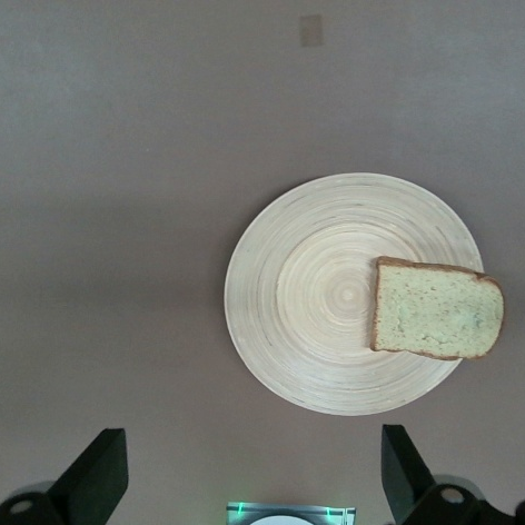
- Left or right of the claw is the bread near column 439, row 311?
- Right
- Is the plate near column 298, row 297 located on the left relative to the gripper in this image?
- Nope
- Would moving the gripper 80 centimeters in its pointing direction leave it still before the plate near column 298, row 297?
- Nope
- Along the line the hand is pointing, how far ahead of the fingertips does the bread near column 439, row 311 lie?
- ~0.328 meters
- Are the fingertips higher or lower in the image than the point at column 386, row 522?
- Higher
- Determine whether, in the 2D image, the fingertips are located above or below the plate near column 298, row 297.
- Below
